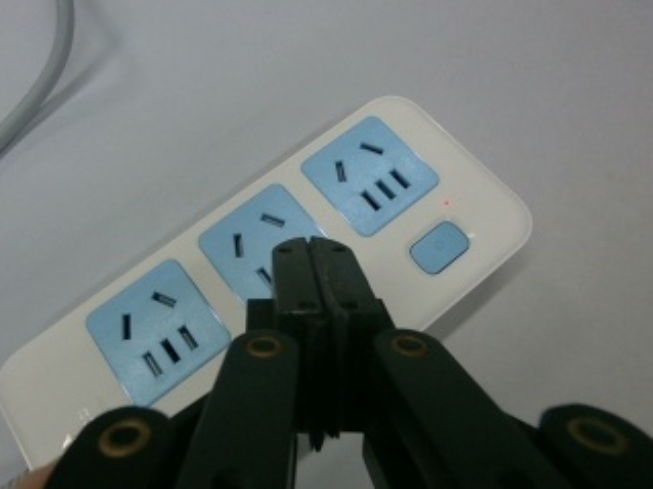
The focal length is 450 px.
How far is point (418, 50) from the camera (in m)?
0.206
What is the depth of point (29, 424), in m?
0.127
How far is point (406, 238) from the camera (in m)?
0.140
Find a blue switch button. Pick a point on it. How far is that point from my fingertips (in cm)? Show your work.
Where the fingertips would meet: at (310, 273), depth ≈ 11.4 cm
Blue switch button: at (439, 248), depth ≈ 13.8 cm
Ahead = object depth − fingertip depth = 13.8 − 11.4 = 2.4 cm
Right of the fingertips ≈ 4.2 cm
Down from the fingertips ≈ -0.6 cm
Straight-line distance = √(ahead² + right² + down²) = √(2.4² + 4.2² + (-0.6)²) = 4.9 cm
